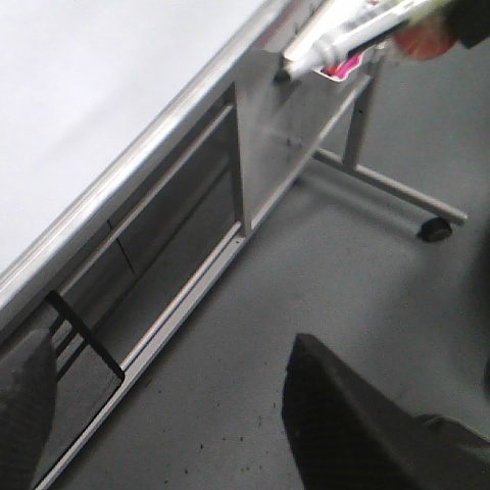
Which direction, up or down in its own view, must the hand go to point right at the marker?
[a] down [b] up
b
How far forward, along the gripper's axis, is the marker from the tips of the jaws?
[a] 8 centimetres [b] 12 centimetres [c] 6 centimetres [d] 4 centimetres
b
Is the gripper currently to the right of the marker, so that it must move left?
[a] No [b] Yes
a
